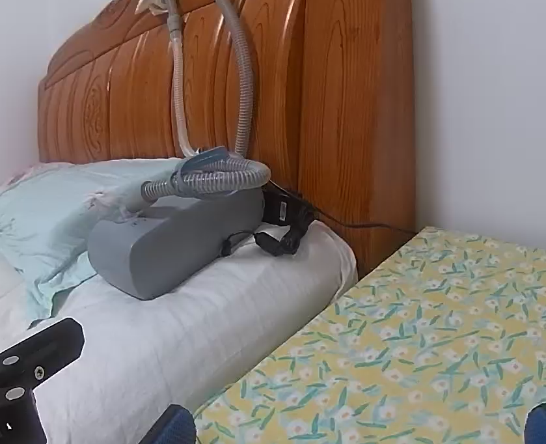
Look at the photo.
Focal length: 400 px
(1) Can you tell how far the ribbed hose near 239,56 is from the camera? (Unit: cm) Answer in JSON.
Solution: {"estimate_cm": 60.3}
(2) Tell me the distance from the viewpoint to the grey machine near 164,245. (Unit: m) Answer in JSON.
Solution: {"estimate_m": 0.492}
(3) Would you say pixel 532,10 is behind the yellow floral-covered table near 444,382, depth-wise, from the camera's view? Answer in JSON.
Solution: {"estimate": true}
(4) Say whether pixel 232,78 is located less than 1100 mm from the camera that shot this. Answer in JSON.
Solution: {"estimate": true}
